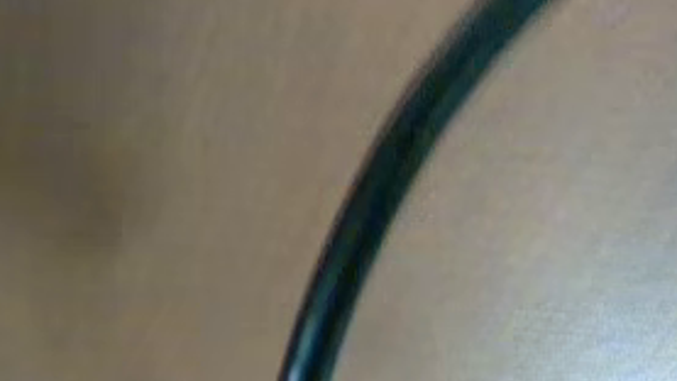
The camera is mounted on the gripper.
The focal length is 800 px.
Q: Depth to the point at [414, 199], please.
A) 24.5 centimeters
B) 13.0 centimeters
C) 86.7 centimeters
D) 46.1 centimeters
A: B
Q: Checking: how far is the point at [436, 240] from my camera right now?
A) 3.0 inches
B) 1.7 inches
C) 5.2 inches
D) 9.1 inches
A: C
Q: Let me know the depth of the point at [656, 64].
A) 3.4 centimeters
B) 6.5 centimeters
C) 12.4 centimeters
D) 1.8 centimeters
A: C
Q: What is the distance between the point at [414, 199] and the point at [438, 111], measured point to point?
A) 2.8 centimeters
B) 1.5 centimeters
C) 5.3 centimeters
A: B
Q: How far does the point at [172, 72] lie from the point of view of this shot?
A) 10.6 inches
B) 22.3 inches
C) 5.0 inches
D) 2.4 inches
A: C
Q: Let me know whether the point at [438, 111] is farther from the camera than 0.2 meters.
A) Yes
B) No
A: B
